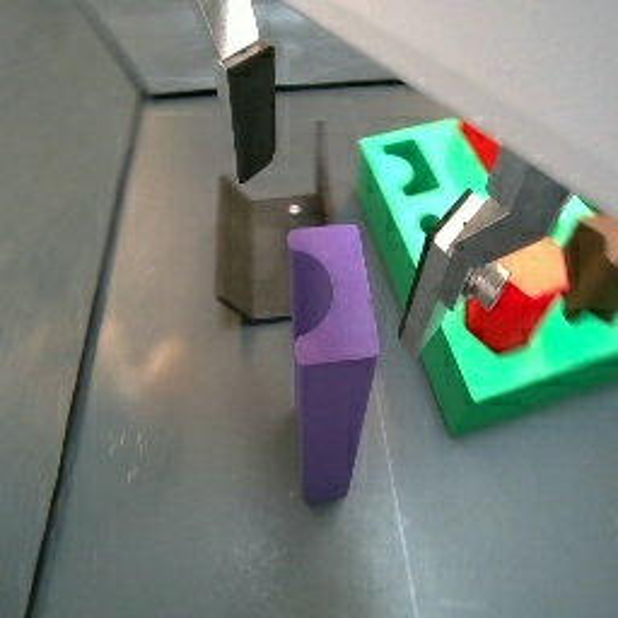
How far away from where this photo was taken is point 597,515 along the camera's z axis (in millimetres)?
270

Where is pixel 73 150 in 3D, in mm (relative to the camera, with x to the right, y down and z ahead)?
(-239, -126, 392)

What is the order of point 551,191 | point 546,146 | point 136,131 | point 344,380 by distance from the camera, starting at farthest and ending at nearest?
point 136,131, point 344,380, point 551,191, point 546,146

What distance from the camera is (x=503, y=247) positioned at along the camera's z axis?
0.318ft

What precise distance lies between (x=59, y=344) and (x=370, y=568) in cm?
27.6

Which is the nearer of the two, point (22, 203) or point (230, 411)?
point (230, 411)

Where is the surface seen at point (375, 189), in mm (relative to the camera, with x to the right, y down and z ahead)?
(72, -89, 369)

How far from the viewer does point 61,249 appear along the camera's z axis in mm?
342

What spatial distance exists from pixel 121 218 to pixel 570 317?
1.395 ft

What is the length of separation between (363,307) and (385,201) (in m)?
0.203

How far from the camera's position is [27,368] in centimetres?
28.7

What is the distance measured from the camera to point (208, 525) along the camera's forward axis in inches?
10.60

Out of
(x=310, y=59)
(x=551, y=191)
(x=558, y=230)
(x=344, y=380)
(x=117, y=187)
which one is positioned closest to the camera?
(x=551, y=191)

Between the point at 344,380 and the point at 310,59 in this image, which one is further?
the point at 310,59

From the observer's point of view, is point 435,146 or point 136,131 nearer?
point 435,146

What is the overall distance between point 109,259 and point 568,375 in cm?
41.3

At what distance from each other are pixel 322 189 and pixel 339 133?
14.6cm

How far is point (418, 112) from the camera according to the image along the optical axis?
49.4cm

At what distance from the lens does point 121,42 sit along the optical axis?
1.652 ft

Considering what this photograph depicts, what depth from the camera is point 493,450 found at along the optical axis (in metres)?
0.292

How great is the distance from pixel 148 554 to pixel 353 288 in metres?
0.207

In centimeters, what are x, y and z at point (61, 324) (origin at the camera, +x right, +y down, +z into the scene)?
(-20.3, 0.8, 31.7)

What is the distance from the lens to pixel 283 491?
0.918 ft
